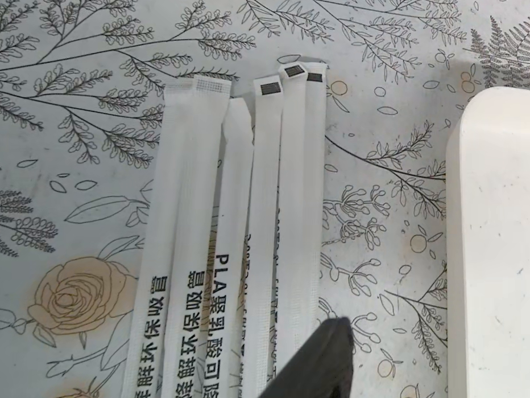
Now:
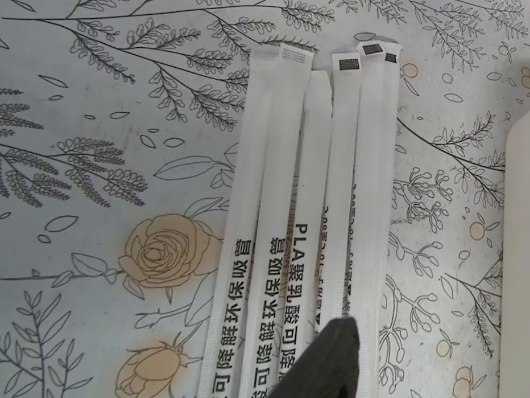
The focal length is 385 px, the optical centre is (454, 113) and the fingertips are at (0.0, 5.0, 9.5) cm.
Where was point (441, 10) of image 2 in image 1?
[371, 24]
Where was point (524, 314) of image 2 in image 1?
[462, 326]
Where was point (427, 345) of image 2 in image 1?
[367, 367]
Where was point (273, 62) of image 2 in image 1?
[187, 94]
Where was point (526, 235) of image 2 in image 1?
[459, 244]
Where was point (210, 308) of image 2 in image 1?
[127, 350]
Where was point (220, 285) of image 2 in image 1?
[135, 325]
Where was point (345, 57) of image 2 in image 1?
[266, 82]
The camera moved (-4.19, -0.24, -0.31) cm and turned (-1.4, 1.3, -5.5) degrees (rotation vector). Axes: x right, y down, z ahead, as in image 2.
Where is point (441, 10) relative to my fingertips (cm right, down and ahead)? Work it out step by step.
In image 1: (371, 24)
Lens distortion: small
Corrected for the turn = (371, 24) rotated by (1.4, -1.3, 5.5) degrees = (371, 6)
Disparity in x = 371 - 441 = -70 px
Pixels from centre = 371 - 454 = -83 px
Depth = (focal length × move right - pixels from centre × move ahead) / disparity = (385 × (-4.19) - (-83) × (-0.31)) / (-70) = (-1613.15 - 25.73) / (-70) = -1638.88 / (-70) = 23.4 cm
Right of the camera ≈ -0.8 cm
Down from the camera ≈ -5.8 cm
Offset = (right, down, depth) - fingertips = (-0.8, -5.8, 23.4) - (0.0, 5.0, 9.5) = (-0.8, -10.8, 13.9) cm
If I closed now, would that point be between the fingertips? no
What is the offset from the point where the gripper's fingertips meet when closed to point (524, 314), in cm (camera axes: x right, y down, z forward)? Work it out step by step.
In image 1: (462, 326)
Lens distortion: small
Corrected for the turn = (462, 326) rotated by (1.4, -1.3, 5.5) degrees = (433, 313)
Disparity in x = 433 - 524 = -91 px
Pixels from centre = 433 - 454 = -21 px
Depth = (focal length × move right - pixels from centre × move ahead) / disparity = (385 × (-4.19) - (-21) × (-0.31)) / (-91) = (-1613.15 - 6.51) / (-91) = -1619.66 / (-91) = 17.8 cm
Right of the camera ≈ 3.2 cm
Down from the camera ≈ 8.7 cm
Offset = (right, down, depth) - fingertips = (3.2, 8.7, 17.8) - (0.0, 5.0, 9.5) = (3.2, 3.7, 8.3) cm
If I closed now, would that point be between the fingertips? no
